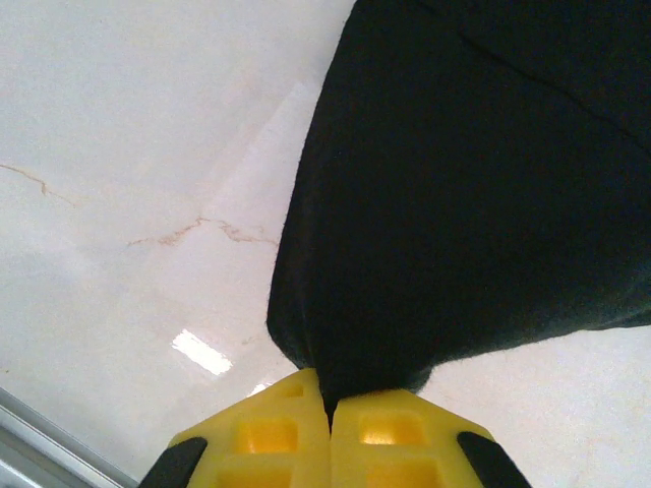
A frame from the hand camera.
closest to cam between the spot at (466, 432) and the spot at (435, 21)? Between the spot at (466, 432) and the spot at (435, 21), the one that comes first in depth is the spot at (466, 432).
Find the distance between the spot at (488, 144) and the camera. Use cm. The spot at (488, 144) sits 19.2 cm from the camera.
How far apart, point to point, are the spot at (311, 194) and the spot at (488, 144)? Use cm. The distance separating the spot at (311, 194) and the spot at (488, 144) is roughly 8.9 cm.
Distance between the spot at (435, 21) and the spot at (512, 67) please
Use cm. Measured point to point, the spot at (435, 21) and the spot at (512, 67) are 4.3 cm apart.
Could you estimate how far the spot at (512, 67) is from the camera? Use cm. The camera sees the spot at (512, 67) at a depth of 19.2 cm.
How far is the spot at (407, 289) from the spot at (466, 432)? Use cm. The distance of the spot at (407, 289) from the spot at (466, 432) is about 12.1 cm.
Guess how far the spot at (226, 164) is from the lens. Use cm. The z-distance from the camera to the spot at (226, 164) is 20.8 cm.
